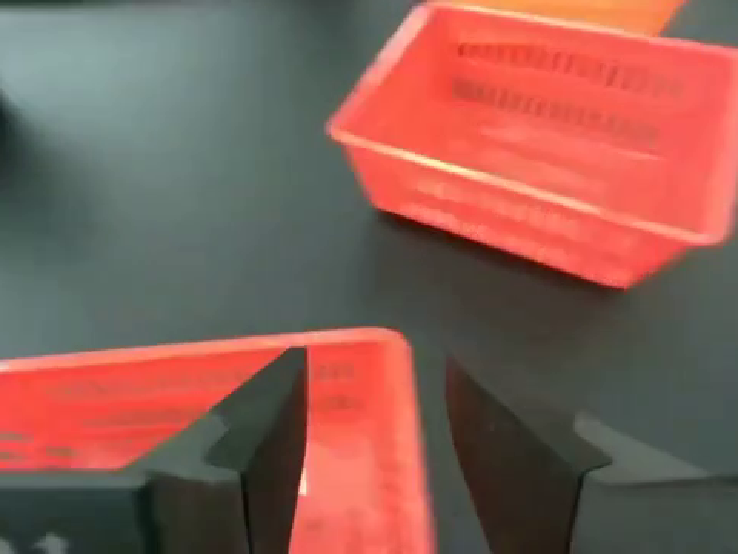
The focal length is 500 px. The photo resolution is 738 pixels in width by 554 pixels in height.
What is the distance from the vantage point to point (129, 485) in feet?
0.11

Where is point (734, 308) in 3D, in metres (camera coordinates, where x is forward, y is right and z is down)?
(0.228, 0.159, 0.014)

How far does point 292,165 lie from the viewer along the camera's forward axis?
0.29 m

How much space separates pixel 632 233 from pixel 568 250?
0.102 feet

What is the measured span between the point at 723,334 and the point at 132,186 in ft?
1.03

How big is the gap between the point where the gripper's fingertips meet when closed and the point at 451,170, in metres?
0.12

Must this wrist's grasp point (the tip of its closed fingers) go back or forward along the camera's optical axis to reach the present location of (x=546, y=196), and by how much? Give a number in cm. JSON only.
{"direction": "forward", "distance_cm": 9.0}

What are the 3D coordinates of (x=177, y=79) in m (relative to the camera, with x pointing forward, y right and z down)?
(0.345, -0.137, -0.141)

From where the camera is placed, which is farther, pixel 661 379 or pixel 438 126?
pixel 438 126

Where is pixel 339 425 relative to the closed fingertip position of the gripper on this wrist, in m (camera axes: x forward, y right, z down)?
(0.095, -0.015, 0.041)

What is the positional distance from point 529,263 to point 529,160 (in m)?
0.07

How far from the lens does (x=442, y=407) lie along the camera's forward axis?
211 mm

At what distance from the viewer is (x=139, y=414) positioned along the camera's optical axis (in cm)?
18.6

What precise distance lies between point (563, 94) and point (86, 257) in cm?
27.6

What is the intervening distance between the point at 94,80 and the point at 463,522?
1.228ft

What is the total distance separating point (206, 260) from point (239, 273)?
2.1cm

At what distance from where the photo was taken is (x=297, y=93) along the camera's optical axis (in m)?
0.33

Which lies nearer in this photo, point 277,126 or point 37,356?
point 37,356

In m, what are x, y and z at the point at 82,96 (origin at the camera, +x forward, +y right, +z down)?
(0.344, -0.207, -0.131)

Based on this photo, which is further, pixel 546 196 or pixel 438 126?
pixel 438 126

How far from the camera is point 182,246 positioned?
0.869 ft

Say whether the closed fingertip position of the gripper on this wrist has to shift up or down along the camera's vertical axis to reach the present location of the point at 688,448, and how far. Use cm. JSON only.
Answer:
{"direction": "down", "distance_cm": 4.6}

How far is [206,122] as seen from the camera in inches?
12.54

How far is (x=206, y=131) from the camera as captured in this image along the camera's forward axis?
31.4cm

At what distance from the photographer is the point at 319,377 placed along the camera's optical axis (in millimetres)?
177
